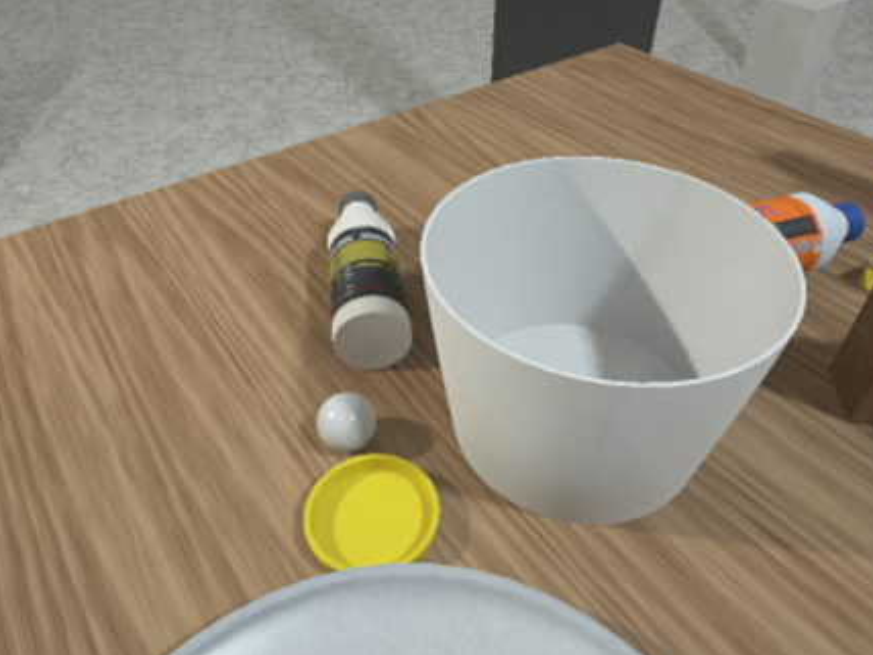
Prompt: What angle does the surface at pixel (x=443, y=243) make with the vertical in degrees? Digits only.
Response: 6

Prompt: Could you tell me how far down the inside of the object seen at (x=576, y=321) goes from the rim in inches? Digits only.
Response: 4.6

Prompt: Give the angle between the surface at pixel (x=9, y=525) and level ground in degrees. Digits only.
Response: 0

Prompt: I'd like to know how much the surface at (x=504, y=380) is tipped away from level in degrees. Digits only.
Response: 84

